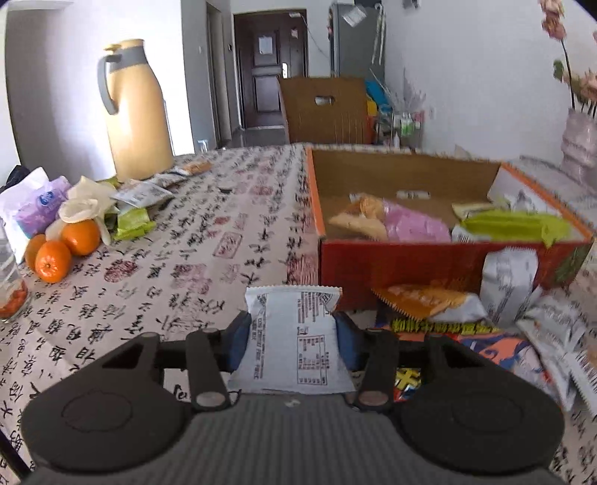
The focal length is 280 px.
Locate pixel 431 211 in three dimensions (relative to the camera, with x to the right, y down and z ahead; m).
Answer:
(0.196, -0.055, 0.359)

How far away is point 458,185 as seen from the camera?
1.242 ft

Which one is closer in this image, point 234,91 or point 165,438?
point 165,438

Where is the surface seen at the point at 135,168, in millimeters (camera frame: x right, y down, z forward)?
(-326, -169, 492)

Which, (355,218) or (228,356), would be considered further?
(355,218)

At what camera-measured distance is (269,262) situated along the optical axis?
0.909 feet

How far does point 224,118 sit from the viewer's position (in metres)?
3.464

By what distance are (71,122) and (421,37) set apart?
3574 mm

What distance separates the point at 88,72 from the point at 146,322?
10.711 ft

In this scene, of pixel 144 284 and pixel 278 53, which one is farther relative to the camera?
pixel 278 53

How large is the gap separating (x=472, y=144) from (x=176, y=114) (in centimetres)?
249.5

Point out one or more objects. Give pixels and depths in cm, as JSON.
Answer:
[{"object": "orange-tan packet", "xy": [360, 216], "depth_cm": 26.5}, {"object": "green packet", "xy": [511, 224], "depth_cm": 21.3}, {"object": "pink packet", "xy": [414, 228], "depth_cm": 23.3}, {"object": "desk", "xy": [187, 261], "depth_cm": 28.1}, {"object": "white snack packet", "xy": [295, 336], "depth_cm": 12.3}, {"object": "open cardboard box", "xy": [392, 261], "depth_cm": 18.5}]

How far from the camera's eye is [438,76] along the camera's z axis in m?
1.407

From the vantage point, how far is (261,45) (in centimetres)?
361.7

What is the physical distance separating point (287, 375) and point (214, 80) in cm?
389.7

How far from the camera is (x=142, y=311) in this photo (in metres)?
0.223

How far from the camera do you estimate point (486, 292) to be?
18.0cm

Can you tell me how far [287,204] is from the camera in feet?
1.244
